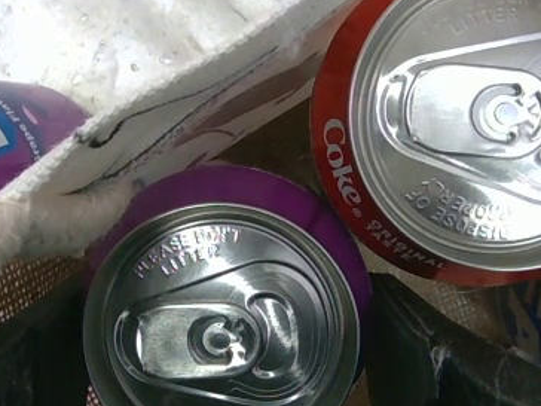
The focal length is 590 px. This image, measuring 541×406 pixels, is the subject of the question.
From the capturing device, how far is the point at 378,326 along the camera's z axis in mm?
123

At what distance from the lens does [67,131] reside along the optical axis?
20.2cm

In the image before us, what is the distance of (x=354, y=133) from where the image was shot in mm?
107

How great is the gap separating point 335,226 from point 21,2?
17.5cm

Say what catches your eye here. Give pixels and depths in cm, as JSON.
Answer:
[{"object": "Coke can", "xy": [507, 103], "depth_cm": 10.1}, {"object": "purple can", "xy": [217, 335], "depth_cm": 11.1}]

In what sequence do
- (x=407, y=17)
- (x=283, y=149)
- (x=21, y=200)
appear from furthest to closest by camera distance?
(x=283, y=149), (x=407, y=17), (x=21, y=200)

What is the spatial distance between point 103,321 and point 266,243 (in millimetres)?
36

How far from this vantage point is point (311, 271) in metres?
0.112

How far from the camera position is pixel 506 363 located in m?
0.088

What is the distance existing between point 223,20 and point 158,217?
0.422 ft

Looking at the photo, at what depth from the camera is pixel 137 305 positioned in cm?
11.3

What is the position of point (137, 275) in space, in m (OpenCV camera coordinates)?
(-0.026, 0.014, 0.113)

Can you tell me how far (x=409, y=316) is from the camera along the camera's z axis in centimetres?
11.0

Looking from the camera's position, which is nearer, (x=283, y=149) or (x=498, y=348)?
(x=498, y=348)

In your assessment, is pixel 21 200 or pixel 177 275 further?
pixel 177 275

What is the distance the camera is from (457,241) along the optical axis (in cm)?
10.6

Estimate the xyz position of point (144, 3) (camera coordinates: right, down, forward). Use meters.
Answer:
(-0.048, -0.075, 0.221)
